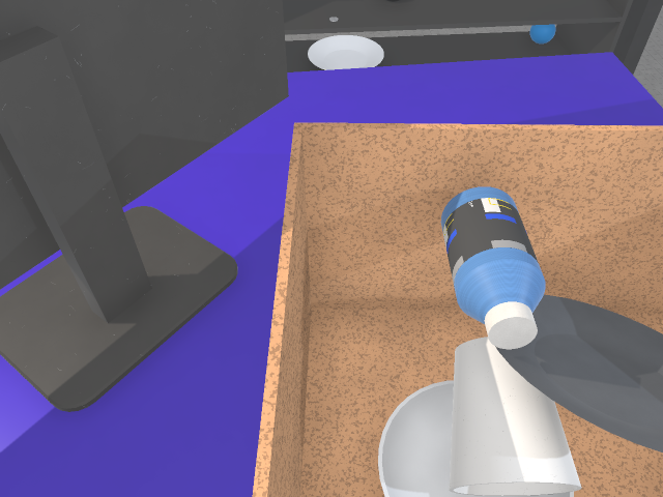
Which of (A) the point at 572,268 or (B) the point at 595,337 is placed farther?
(A) the point at 572,268

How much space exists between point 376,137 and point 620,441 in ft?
1.068

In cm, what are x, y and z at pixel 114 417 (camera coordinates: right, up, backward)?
(-18.9, -14.7, -49.8)

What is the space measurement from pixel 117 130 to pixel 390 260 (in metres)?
0.264

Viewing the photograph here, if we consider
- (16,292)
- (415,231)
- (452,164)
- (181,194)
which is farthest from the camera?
(181,194)

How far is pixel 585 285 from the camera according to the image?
539mm

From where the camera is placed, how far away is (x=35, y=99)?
39.3cm

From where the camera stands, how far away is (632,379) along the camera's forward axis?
401 millimetres

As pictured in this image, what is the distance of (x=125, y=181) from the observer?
52.5cm

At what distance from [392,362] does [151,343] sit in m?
0.226

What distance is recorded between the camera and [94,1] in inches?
16.64

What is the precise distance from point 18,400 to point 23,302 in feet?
0.347

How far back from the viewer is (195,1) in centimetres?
49.6

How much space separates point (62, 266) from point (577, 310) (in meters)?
0.504

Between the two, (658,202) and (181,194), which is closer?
(658,202)

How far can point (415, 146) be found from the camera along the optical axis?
426 millimetres

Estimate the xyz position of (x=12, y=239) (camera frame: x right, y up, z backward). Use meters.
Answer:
(-0.255, 0.007, -0.458)

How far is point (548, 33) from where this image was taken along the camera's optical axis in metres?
1.545

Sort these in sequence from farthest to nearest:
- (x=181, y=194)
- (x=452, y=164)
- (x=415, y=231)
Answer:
1. (x=181, y=194)
2. (x=415, y=231)
3. (x=452, y=164)

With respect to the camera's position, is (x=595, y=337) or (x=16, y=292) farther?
(x=16, y=292)

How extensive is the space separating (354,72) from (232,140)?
0.241 m

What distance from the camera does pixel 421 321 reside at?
56.2cm

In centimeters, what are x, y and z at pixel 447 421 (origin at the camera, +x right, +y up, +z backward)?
(9.7, -14.5, -47.9)
